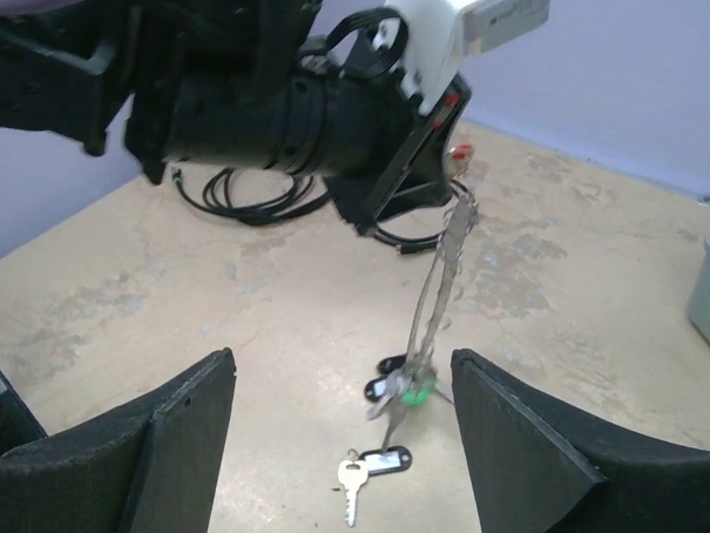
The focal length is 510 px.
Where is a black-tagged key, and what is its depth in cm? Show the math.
Position in the image: (393, 461)
Edges: (365, 464), (411, 456)
Size in pixels = √((411 − 365)² + (464 − 456)²) = 47 px
Real size ≈ 4.1 cm
Depth = focal length × real size ÷ size in pixels = 510 × 4.1 ÷ 47 = 44.5 cm
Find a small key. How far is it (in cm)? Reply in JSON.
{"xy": [352, 473], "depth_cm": 44.6}
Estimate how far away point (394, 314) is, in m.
0.564
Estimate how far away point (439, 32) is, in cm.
21.1
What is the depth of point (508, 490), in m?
0.098
